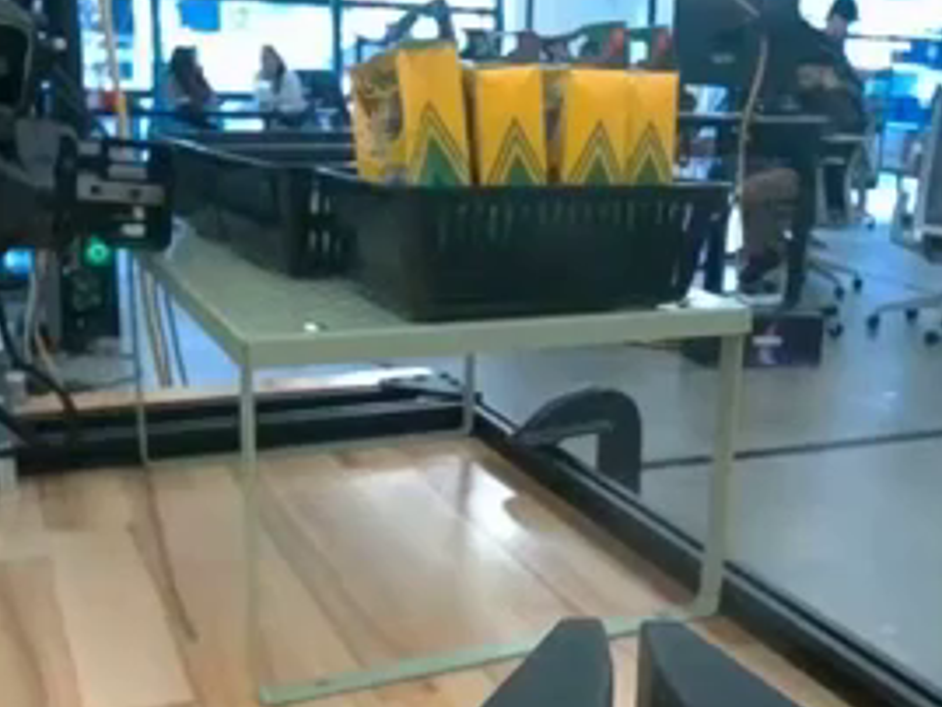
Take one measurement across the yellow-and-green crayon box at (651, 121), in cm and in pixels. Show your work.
Actual size ≈ 4.5 cm
Opposite edges: (648, 184), (654, 76)
Apparent size = sqrt((654 - 648)^2 + (184 - 76)^2) = 108 px
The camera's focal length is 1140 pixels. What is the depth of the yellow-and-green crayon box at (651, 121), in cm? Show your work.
Depth = focal length * actual size / apparent size = 1140 * 4.5 / 108 = 47.5 cm
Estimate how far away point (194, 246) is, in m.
0.617
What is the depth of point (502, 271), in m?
0.453
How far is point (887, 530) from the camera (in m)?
3.020
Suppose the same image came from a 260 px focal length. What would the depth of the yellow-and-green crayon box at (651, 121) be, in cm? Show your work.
Depth = focal length * actual size / apparent size = 260 * 4.5 / 108 = 10.8 cm
